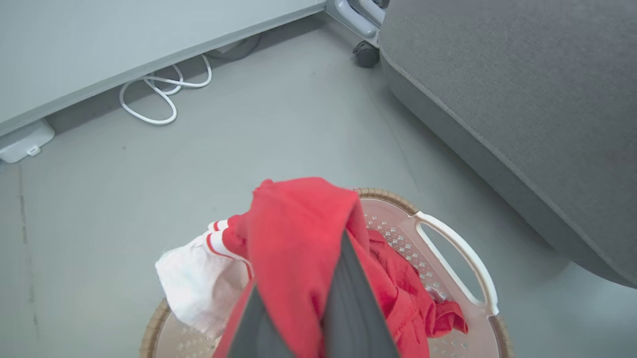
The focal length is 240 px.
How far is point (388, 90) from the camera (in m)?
0.577
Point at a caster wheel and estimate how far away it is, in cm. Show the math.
Pixel: (366, 53)
Opposite edges: (366, 41), (366, 67)
Span in the image = 67 - 41 = 26 px
Actual span ≈ 6.0 cm
Distance = focal length × actual span / span in the image = 240 × 6.0 / 26 = 55.4 cm
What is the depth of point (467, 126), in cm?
37.0
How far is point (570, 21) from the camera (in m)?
0.228
